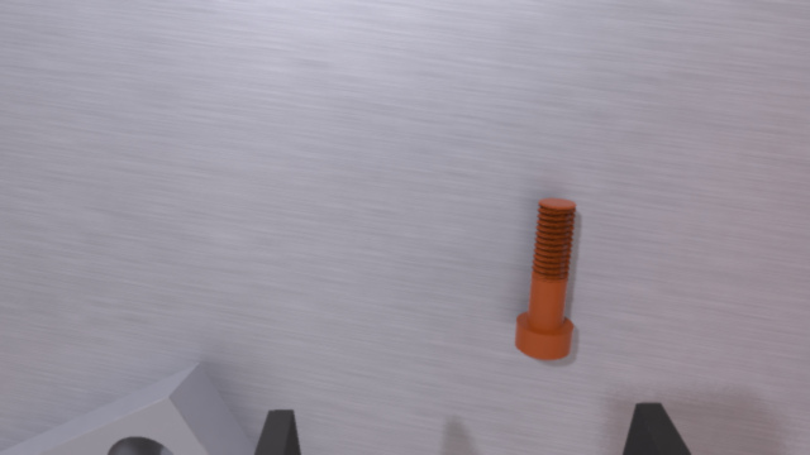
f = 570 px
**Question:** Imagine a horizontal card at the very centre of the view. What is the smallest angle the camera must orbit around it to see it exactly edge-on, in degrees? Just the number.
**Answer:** 72

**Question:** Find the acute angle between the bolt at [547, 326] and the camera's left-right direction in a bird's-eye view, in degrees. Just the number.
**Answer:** 89

